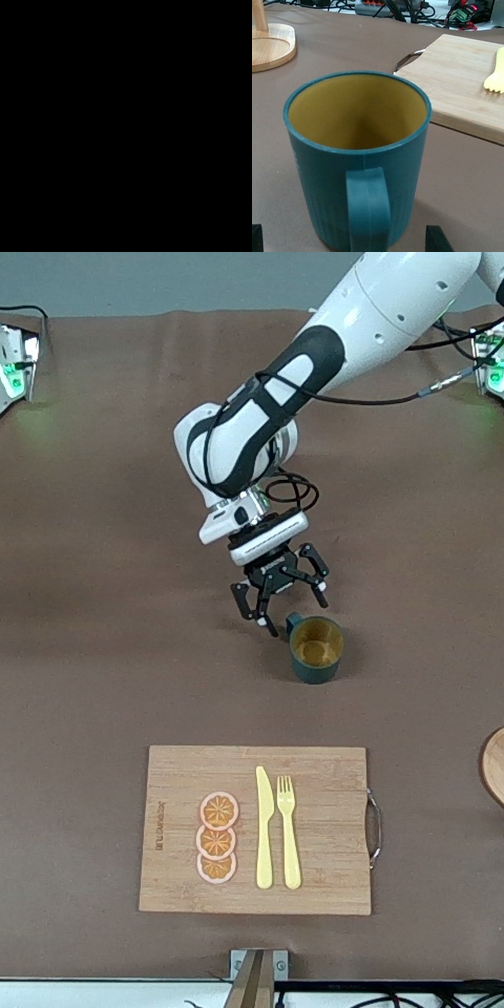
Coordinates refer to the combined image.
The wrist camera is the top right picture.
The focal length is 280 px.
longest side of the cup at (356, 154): 11.9 centimeters
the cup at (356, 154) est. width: 7.1 centimeters
